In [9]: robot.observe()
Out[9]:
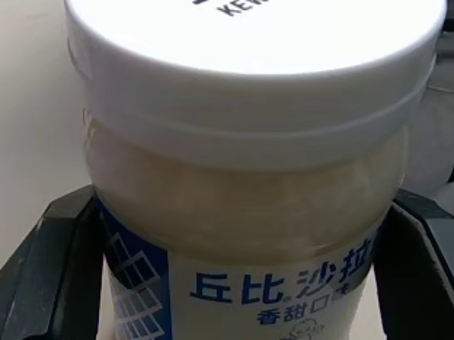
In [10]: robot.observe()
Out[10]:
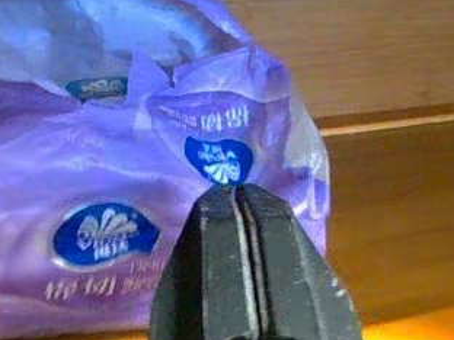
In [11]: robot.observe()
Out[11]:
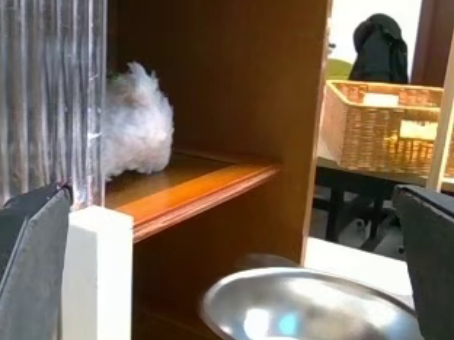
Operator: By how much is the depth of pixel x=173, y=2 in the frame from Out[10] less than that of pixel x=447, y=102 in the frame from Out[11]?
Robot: 65.4 cm
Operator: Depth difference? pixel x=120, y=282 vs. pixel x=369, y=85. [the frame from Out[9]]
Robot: approx. 3.6 cm
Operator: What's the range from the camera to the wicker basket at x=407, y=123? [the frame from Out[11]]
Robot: approx. 105.6 cm
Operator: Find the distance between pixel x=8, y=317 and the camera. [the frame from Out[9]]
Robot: approx. 7.0 cm
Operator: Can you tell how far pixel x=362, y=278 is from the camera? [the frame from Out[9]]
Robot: approx. 9.9 cm
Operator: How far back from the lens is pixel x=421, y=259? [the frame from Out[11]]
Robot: approx. 10.4 cm
